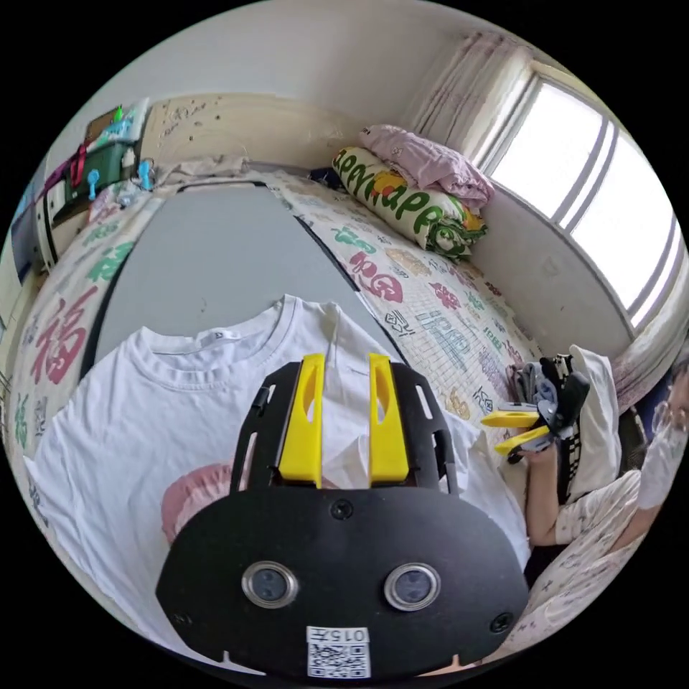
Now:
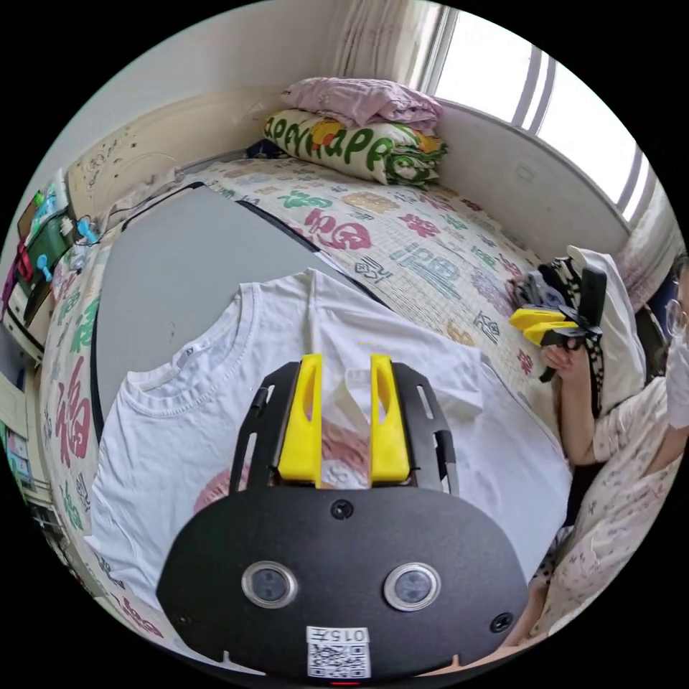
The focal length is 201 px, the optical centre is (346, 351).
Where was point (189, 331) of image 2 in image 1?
[220, 316]
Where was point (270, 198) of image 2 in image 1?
[324, 226]
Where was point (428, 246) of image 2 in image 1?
[448, 317]
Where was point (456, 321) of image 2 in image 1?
[459, 390]
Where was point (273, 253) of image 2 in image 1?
[318, 278]
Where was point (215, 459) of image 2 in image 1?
[209, 450]
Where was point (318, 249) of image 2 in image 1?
[358, 289]
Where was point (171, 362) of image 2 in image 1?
[195, 338]
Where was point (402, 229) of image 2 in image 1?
[431, 295]
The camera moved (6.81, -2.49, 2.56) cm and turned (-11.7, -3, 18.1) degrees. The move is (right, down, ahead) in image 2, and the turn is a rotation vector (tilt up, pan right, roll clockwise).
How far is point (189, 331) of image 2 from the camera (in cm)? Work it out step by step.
Same point in image 1: (220, 316)
Lens distortion: too large to triangulate
Estimated depth ≈ 36.2 cm
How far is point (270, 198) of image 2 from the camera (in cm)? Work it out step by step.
Same point in image 1: (324, 226)
Lens distortion: too large to triangulate
Estimated depth ≈ 74.9 cm
